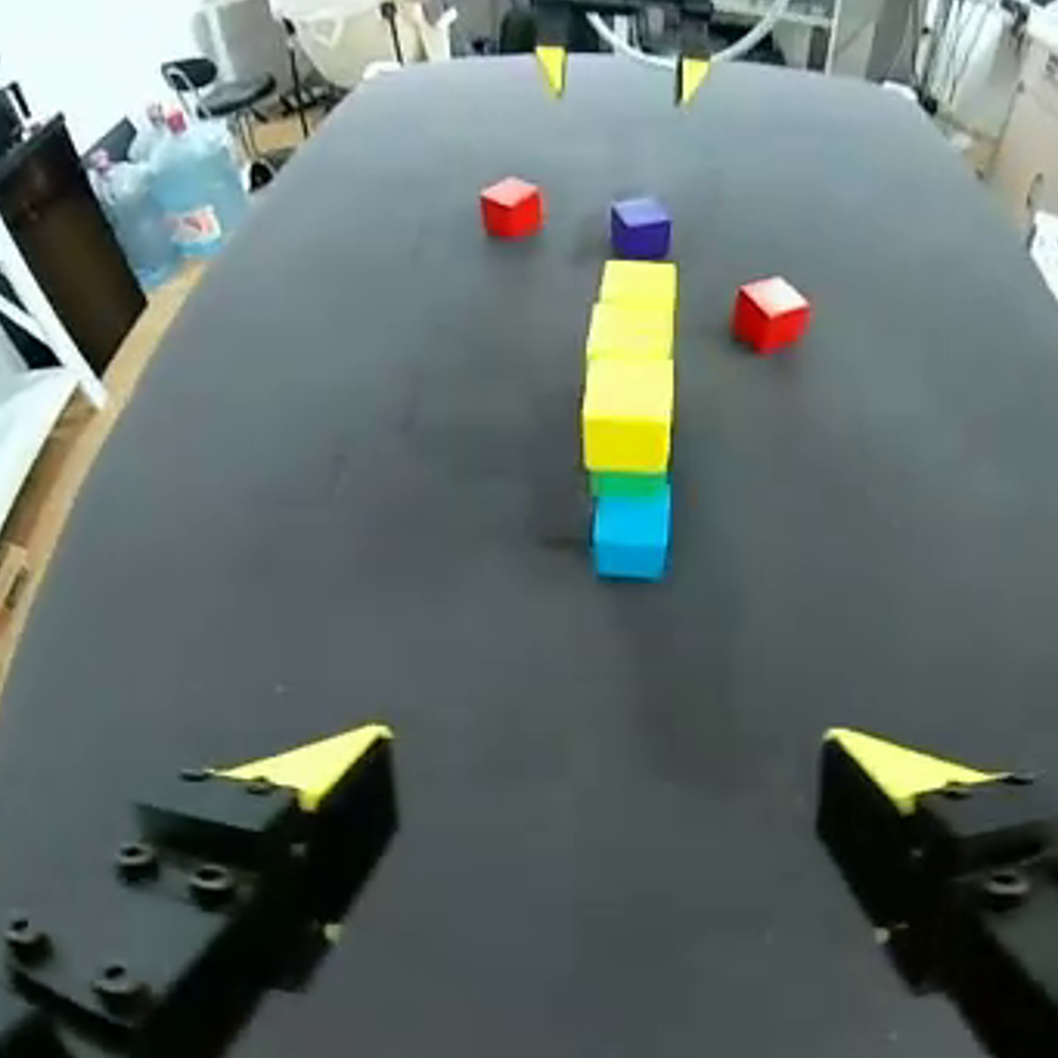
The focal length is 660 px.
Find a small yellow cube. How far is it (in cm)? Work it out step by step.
Location: (618, 330)
Opposite edges: (591, 331), (671, 331)
Apparent size = 671 − 591 = 80 px
True size ≈ 3.2 cm
Distance from the camera = focal length × true size / apparent size = 660 × 3.2 / 80 = 26.4 cm
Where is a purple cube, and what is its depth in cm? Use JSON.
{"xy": [640, 221], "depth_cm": 39.7}
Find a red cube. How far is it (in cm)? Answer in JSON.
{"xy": [771, 314], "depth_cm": 35.0}
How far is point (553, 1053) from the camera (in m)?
0.177
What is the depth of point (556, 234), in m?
0.440
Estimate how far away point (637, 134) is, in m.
0.535
